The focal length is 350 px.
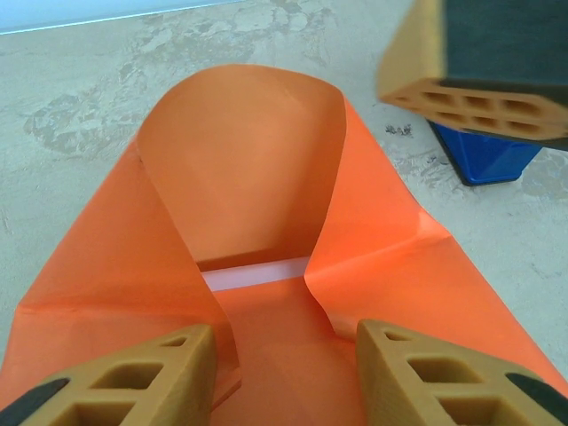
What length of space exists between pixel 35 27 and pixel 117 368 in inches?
20.40

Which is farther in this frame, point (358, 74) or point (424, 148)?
point (358, 74)

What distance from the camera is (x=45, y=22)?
43.0 cm

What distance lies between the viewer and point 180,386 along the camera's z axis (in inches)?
2.60

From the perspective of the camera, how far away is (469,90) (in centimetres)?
9.6

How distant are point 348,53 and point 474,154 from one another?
0.199 metres

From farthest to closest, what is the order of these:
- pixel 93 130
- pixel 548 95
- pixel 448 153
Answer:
pixel 448 153, pixel 93 130, pixel 548 95

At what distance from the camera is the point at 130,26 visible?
0.403 m

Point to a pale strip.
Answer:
[256, 273]

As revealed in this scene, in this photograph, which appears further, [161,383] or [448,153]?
[448,153]

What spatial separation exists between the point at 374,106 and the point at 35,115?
33.9 cm

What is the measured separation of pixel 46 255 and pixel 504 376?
288 mm

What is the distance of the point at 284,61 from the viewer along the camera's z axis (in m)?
0.401

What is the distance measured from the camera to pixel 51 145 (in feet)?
0.999

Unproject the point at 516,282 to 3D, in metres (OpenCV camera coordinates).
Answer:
(0.198, 0.060, 0.288)

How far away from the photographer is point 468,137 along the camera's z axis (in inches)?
12.78

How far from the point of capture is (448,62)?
0.316 ft

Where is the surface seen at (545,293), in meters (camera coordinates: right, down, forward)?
(0.221, 0.069, 0.286)
